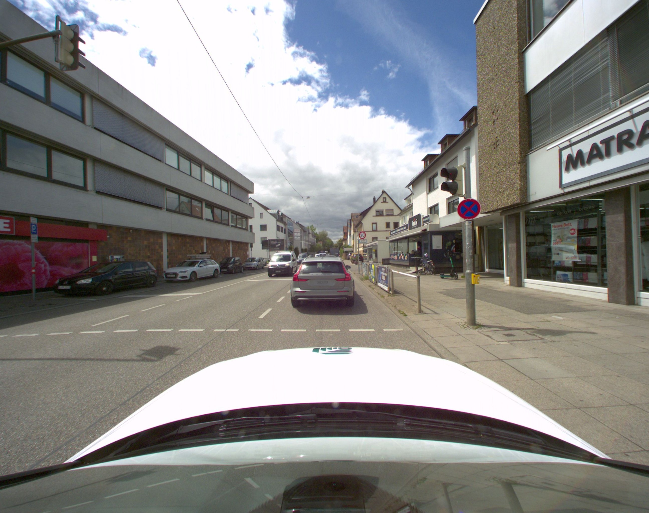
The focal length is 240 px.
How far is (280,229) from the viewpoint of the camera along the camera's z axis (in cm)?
6520

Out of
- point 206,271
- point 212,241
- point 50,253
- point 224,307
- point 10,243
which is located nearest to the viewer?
point 224,307

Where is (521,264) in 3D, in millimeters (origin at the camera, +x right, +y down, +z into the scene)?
(7059, 329, 8893)

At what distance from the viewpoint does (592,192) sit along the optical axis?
6.09 meters

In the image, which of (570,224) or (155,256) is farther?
(155,256)

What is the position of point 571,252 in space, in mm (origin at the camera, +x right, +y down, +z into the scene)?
(7204, -75, 7224)

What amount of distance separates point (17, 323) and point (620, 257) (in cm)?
1507

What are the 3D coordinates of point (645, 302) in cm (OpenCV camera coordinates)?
(714, 106, 547)

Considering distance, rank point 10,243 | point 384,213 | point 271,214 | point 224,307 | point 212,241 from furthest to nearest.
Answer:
point 271,214 > point 384,213 > point 212,241 > point 10,243 > point 224,307

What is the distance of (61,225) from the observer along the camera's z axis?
1238 cm

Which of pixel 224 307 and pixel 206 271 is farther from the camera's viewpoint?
pixel 206 271

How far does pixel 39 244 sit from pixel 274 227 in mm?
50378

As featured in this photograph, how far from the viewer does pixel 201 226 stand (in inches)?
906

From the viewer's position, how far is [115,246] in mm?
15116

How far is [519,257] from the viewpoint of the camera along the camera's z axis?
890 cm

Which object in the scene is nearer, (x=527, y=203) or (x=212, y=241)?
(x=527, y=203)

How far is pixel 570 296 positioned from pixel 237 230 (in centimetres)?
2971

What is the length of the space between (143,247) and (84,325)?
1363 centimetres

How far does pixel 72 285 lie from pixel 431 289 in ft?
47.6

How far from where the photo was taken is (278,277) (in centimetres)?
1700

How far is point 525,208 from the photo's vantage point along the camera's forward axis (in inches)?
321

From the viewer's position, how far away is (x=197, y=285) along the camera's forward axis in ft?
45.7

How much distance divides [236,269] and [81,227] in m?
11.2
